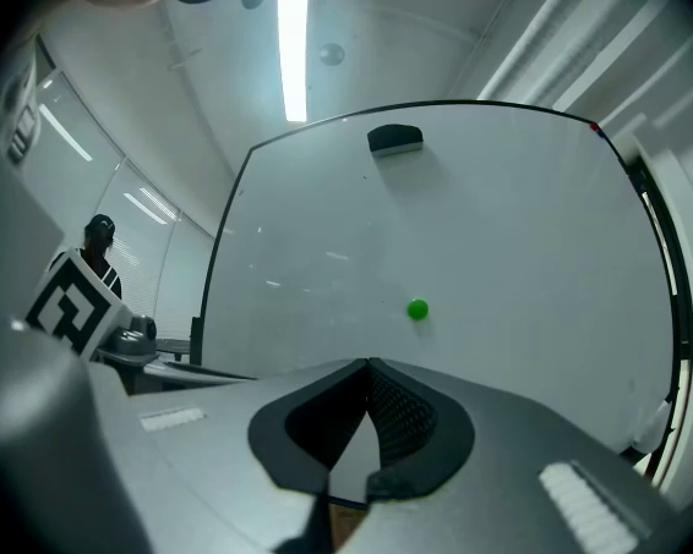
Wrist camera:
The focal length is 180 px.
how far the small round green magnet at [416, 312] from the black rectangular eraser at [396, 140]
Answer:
0.338 m
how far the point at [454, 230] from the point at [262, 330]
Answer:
0.390 m
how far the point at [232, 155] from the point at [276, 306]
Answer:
3.459 m
